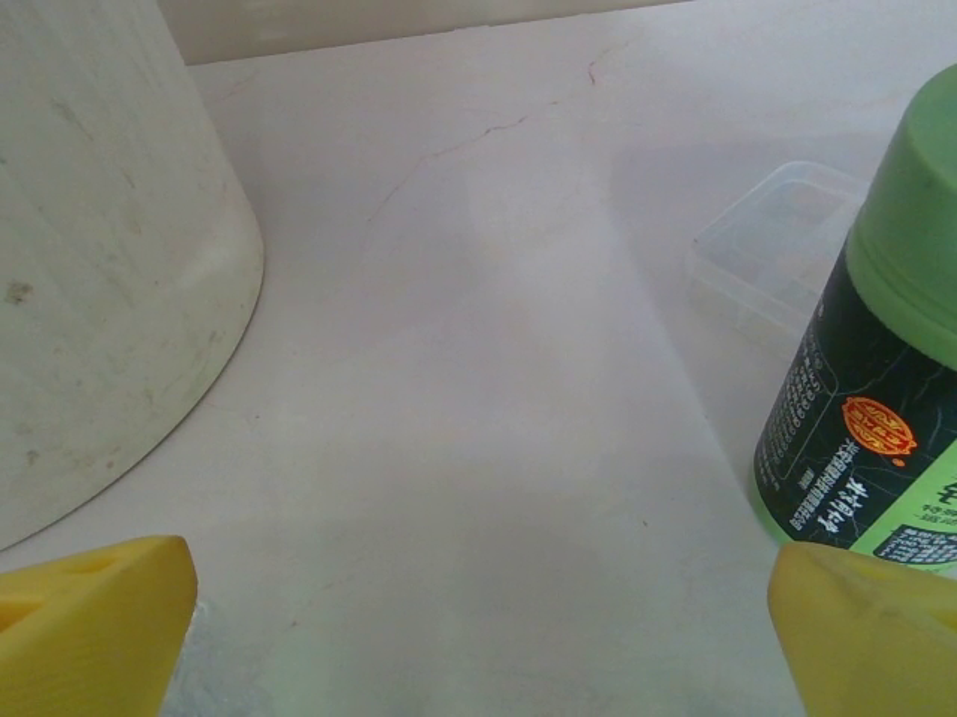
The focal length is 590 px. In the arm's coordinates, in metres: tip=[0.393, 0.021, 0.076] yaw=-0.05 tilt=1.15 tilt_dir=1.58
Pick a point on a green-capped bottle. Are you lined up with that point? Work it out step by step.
Green-capped bottle: pixel (882, 387)
Spot straight below the gripper: (518, 658)
Gap right in the picture: about 0.069 m
Gap up in the picture: about 0.025 m
Picture right, in the arm's axes = (cos(yaw), sin(yaw)) = (cos(-0.05), sin(-0.05)) = (0.999, -0.050)
Picture up, in the arm's axes = (-sin(yaw), cos(yaw)) = (0.050, 0.999)
Move = gap right * picture right + gap up * picture up = 0.069 * (0.999, -0.050) + 0.025 * (0.050, 0.999) = (0.070, 0.022) m
New position = tip + move = (0.393, 0.021) + (0.070, 0.022) = (0.463, 0.043) m
Length of the move = sqrt(0.070^2 + 0.022^2) = 0.073 m
Lined up (within 0.02 m)? 0.073 >= 0.02, so no
